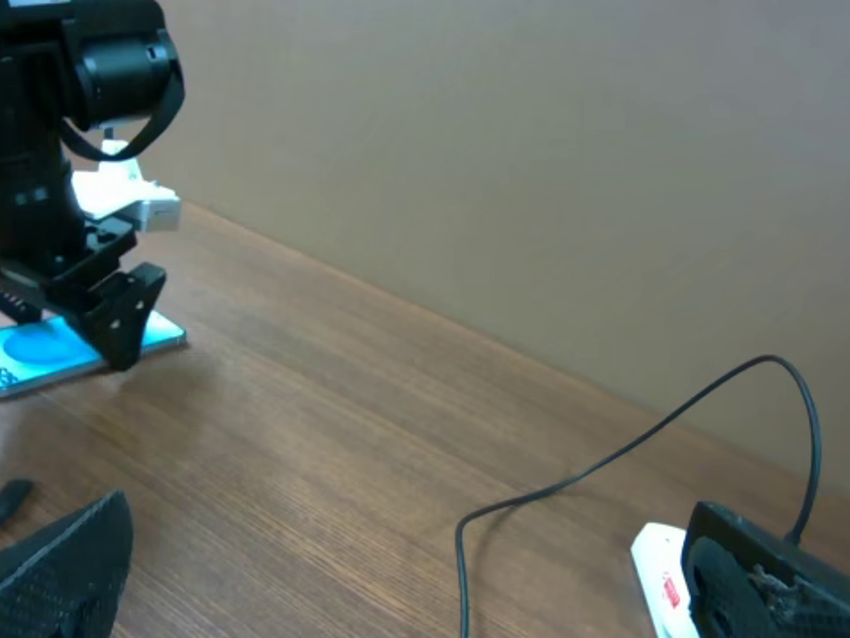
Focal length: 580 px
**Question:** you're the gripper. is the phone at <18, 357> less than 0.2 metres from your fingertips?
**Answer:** no

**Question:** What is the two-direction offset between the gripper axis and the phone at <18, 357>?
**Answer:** left: 0.258 metres / down: 0.108 metres

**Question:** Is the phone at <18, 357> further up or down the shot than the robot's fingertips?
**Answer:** up

